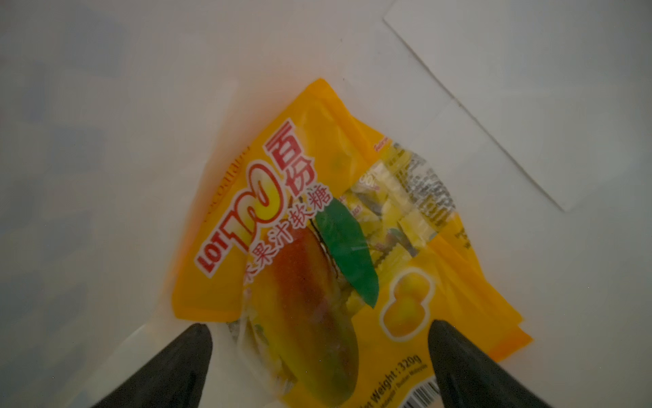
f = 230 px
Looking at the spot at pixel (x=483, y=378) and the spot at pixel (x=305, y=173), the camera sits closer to the spot at pixel (x=483, y=378).
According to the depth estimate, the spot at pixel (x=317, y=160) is 11 centimetres from the camera.
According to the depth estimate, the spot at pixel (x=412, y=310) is 11 centimetres from the camera.
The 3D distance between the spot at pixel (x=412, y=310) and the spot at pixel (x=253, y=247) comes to 9 centimetres.
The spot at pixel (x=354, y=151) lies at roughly 11 centimetres from the camera.
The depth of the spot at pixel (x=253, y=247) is 12 centimetres.
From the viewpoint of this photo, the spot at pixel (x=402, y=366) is 11 centimetres away.
